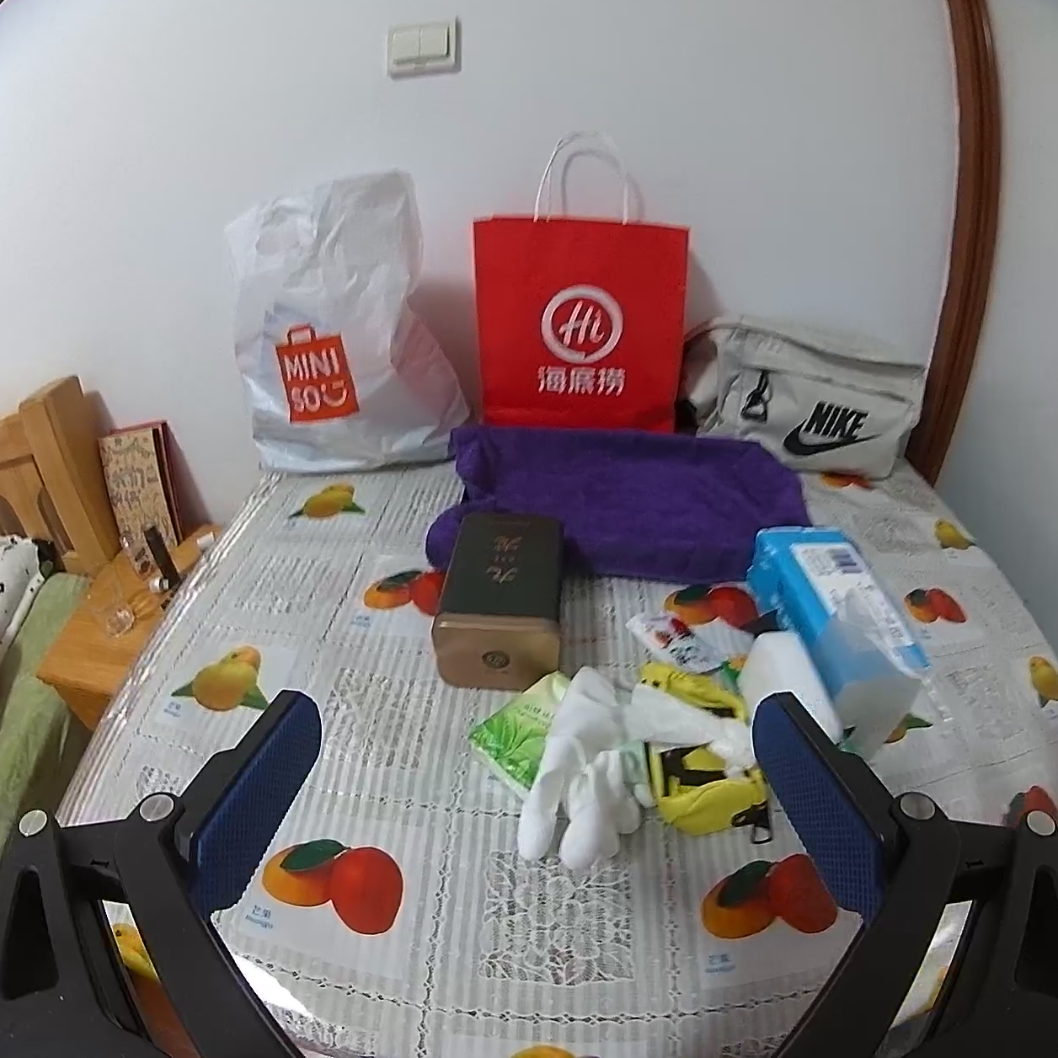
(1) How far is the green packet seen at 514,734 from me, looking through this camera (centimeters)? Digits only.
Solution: 28.5
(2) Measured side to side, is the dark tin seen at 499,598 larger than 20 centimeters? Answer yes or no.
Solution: no
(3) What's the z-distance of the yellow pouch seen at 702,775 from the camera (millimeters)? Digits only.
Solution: 262
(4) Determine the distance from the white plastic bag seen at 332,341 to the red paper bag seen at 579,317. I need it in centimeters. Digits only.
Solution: 25.7
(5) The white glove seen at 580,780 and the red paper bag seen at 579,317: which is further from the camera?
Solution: red paper bag
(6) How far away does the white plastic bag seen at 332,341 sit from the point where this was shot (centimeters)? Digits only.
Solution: 44.2
